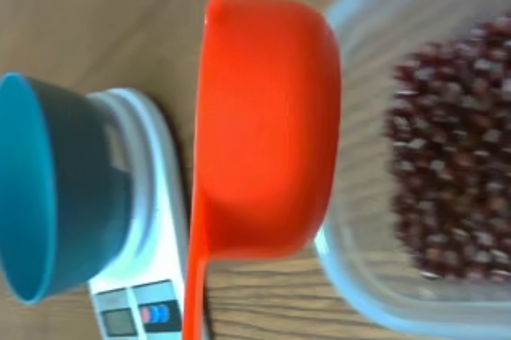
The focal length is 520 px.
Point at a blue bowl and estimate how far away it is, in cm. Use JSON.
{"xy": [57, 187], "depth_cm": 31.5}
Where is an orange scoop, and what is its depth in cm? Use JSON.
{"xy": [268, 66], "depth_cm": 9.7}
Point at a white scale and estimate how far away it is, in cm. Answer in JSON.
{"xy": [139, 284], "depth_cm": 41.0}
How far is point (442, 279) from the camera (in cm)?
18.6
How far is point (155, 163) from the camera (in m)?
0.371
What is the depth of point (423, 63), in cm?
18.6
